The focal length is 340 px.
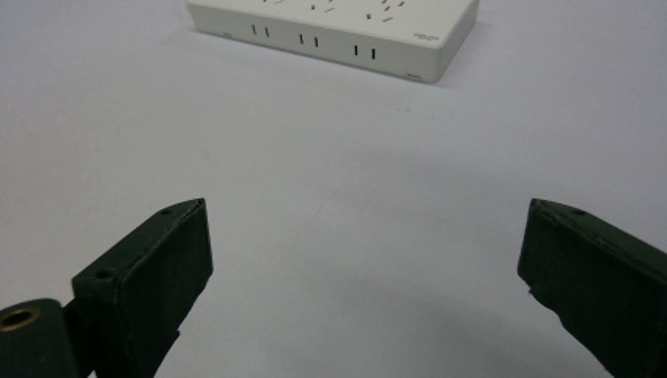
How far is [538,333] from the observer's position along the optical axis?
11.8 centimetres

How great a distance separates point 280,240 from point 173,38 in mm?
231

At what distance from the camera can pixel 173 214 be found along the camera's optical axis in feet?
0.260

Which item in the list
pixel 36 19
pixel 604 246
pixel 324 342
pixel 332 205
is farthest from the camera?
pixel 36 19

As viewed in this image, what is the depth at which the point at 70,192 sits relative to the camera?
7.24 inches

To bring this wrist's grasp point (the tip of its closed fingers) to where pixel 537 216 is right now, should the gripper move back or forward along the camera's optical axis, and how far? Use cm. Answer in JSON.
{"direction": "back", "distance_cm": 3.0}

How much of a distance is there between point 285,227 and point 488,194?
0.308ft

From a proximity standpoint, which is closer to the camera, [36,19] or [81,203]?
[81,203]

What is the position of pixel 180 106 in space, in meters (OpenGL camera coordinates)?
(-0.101, 0.054, -0.225)

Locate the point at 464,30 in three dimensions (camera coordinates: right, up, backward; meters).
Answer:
(0.089, 0.107, -0.230)

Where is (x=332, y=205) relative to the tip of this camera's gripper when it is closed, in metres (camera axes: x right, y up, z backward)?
(-0.009, -0.001, -0.049)

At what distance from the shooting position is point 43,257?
0.160m

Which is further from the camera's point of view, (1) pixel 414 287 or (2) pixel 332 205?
(2) pixel 332 205

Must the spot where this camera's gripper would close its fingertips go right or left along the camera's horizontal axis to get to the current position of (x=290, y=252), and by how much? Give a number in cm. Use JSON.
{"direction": "left", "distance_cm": 2.7}

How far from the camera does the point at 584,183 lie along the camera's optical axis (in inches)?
6.06

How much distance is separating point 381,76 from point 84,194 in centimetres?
18.6

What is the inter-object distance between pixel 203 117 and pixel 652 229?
0.232m

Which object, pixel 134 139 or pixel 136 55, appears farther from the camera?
pixel 136 55

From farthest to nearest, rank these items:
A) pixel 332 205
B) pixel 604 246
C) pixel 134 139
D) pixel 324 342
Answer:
1. pixel 134 139
2. pixel 332 205
3. pixel 324 342
4. pixel 604 246

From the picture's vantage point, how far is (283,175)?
176 millimetres

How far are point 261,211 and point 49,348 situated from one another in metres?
0.115

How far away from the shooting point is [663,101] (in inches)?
7.11

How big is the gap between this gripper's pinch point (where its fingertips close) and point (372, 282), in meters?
0.039

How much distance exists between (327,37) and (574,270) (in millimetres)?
204

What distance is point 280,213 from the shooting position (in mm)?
162

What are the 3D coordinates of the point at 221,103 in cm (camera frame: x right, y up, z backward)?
(-7.3, 5.5, -22.2)

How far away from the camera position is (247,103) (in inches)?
8.62
